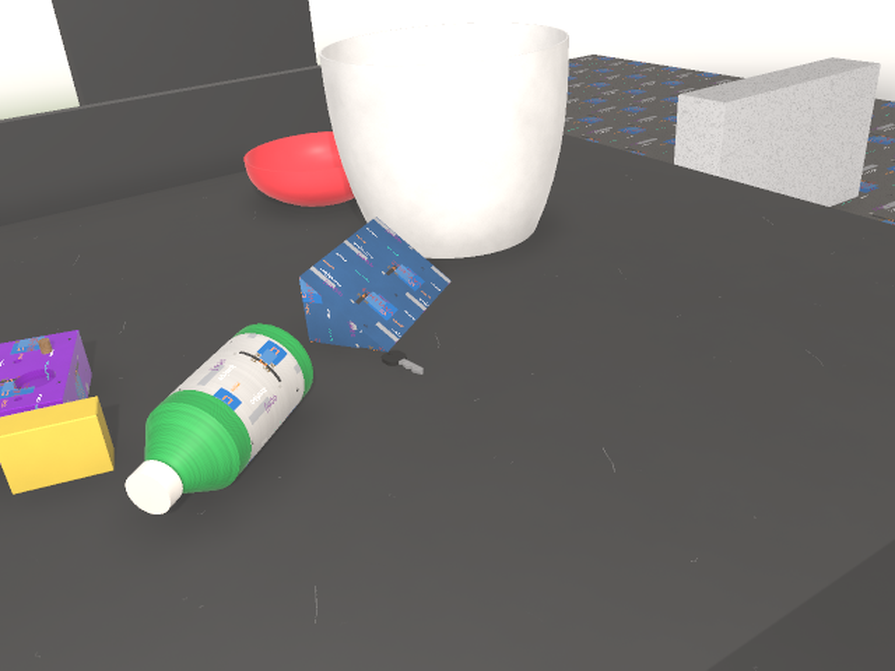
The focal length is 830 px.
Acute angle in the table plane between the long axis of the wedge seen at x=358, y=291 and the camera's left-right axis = 68 deg
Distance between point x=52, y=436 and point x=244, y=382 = 13.0 cm
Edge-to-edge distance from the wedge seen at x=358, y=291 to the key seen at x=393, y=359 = 0.6 cm
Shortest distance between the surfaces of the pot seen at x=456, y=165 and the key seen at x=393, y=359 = 18.8 cm
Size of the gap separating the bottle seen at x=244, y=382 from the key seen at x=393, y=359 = 7.8 cm
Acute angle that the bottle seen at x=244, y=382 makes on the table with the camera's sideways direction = 73 deg
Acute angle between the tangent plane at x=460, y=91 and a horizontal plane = 89 deg
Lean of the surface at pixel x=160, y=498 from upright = 0 deg
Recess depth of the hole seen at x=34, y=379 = 0.7 cm
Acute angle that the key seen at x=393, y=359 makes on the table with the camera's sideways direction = 48 deg
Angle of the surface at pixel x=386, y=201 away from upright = 13 deg
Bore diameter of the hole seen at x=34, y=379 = 2.9 cm
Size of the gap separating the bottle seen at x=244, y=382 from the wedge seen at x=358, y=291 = 9.1 cm
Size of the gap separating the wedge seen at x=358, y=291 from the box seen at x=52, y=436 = 18.9 cm
